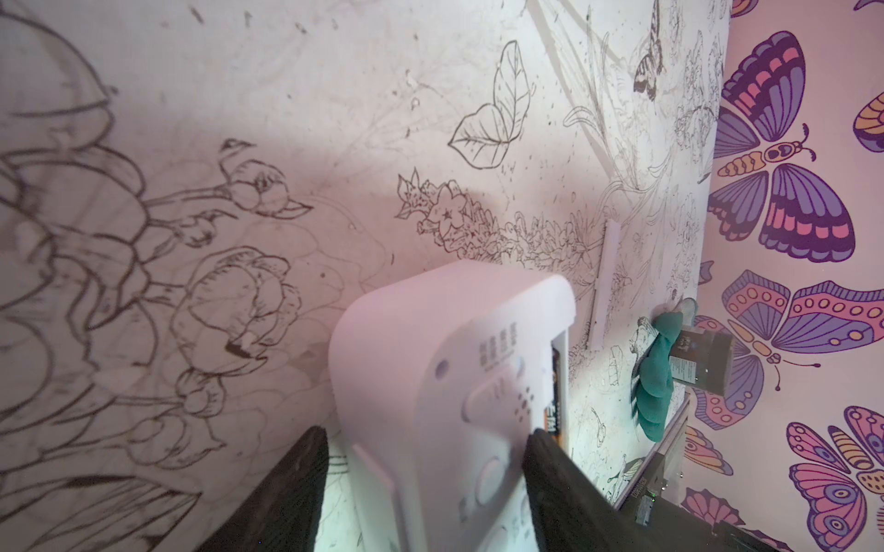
1. Counting objects from the left edge of the photo, would the glove at (653, 377) be counted before the alarm at (431, 344)?
no
2. If a spotlight sweeping sideways lit the alarm at (431, 344) first and then the glove at (653, 377), which way was it moving, right or left?
right
